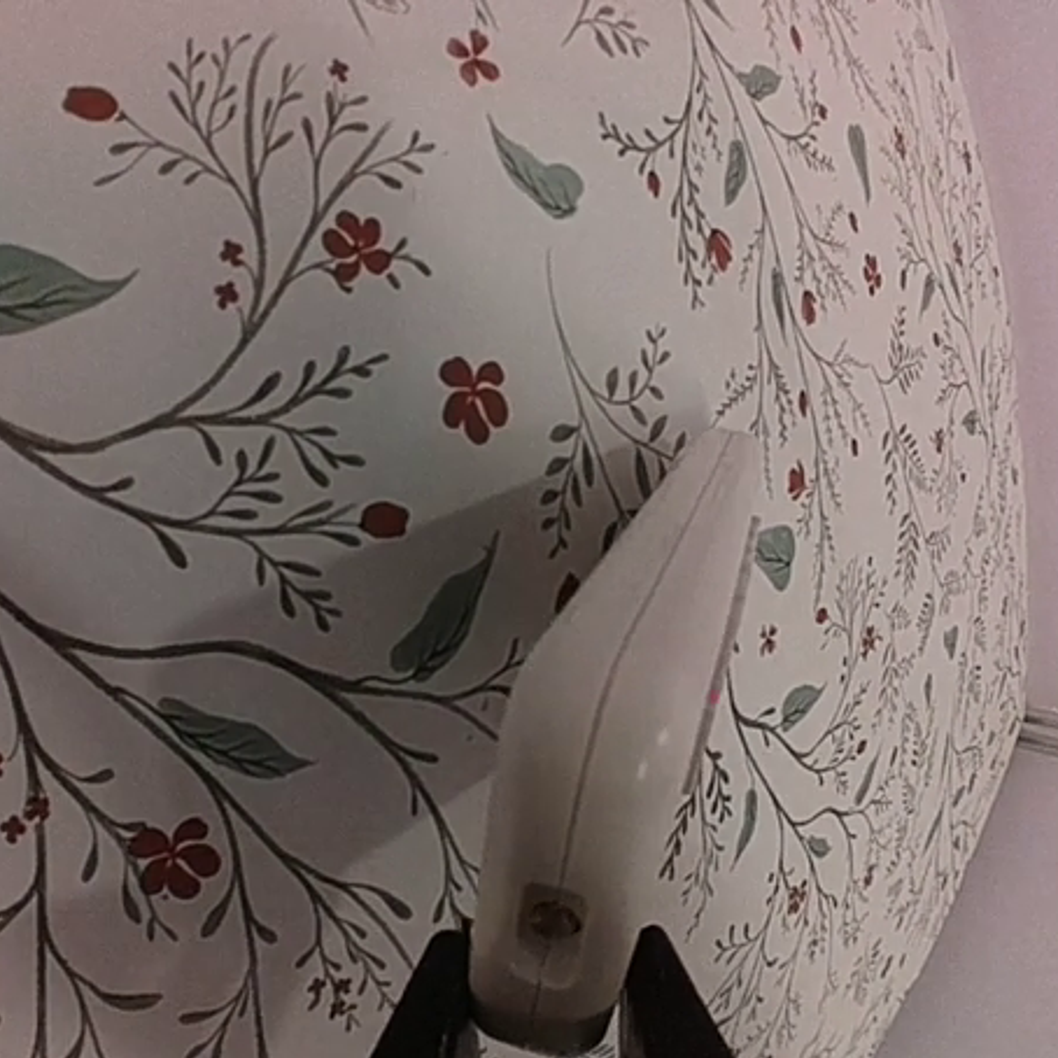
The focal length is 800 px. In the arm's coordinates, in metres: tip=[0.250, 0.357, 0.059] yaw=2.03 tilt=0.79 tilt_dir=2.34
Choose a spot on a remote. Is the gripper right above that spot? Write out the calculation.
Remote: pixel (628, 676)
Going straight down, the gripper lands at: (328, 813)
Offset right in the picture: about -0.002 m
Offset up in the picture: about 0.044 m
Picture right, in the arm's axes = (cos(yaw), sin(yaw)) = (cos(2.03), sin(2.03)) = (-0.443, 0.896)
Picture up, in the arm's axes = (-sin(yaw), cos(yaw)) = (-0.896, -0.443)
Move = offset right * picture right + offset up * picture up = -0.002 * (-0.443, 0.896) + 0.044 * (-0.896, -0.443) = (-0.039, -0.021) m
Goal = tip + move = (0.250, 0.357) + (-0.039, -0.021) = (0.211, 0.336) m
Length of the move = sqrt((-0.039)^2 + (-0.021)^2) = 0.044 m
Lined up (within 0.02 m)? 0.044 >= 0.02, so no
